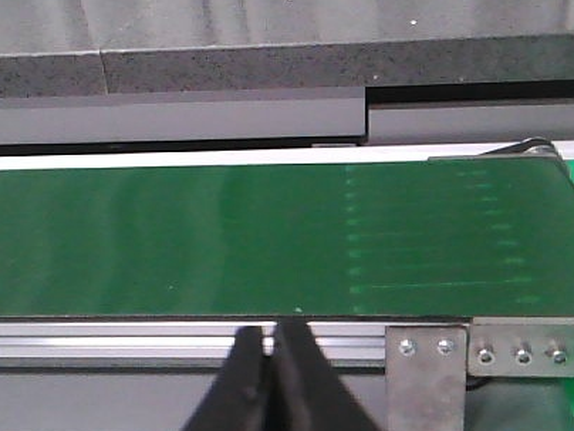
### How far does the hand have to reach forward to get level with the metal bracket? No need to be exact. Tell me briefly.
About 0.16 m along the axis.

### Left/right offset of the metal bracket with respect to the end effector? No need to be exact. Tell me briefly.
0.06 m right, more or less.

